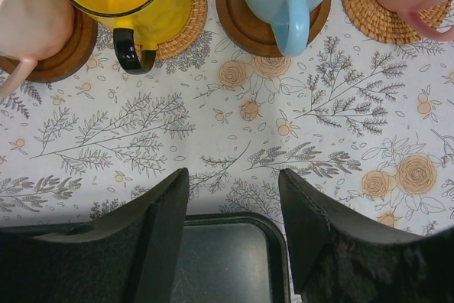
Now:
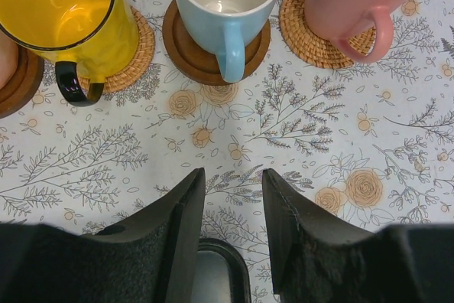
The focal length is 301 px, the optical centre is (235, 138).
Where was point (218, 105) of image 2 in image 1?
[268, 78]
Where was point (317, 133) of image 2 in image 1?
[371, 113]
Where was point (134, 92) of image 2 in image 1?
[184, 60]
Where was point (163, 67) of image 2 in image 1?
[215, 35]
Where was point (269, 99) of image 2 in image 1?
[323, 75]
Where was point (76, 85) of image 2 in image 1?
[133, 53]
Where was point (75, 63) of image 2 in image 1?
[132, 31]
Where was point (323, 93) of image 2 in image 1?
[382, 71]
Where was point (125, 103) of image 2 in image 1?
[175, 71]
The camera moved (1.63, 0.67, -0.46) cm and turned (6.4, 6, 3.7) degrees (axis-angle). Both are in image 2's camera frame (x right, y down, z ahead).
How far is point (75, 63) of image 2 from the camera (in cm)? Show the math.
Same point in image 1: (132, 31)
Lens distortion: small
Corrected for the turn = (132, 31) rotated by (-6.4, -6, -3.7) degrees = (94, 72)
Shift in x = 94 − 75 = 19 px
Pixels from centre = 94 − 235 = -141 px
Depth = (focal length × move right − pixels from centre × move ahead) / shift = (301 × 1.63 − (-141) × (-0.46)) / 19 = (490.63 − 64.86) / 19 = 425.77 / 19 = 22.4 cm
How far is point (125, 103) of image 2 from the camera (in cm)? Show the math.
Same point in image 1: (175, 71)
Lens distortion: small
Corrected for the turn = (175, 71) rotated by (-6.4, -6, -3.7) degrees = (140, 109)
Shift in x = 140 − 125 = 15 px
Pixels from centre = 140 − 235 = -95 px
Depth = (focal length × move right − pixels from centre × move ahead) / shift = (301 × 1.63 − (-95) × (-0.46)) / 15 = (490.63 − 43.7) / 15 = 446.93 / 15 = 29.8 cm
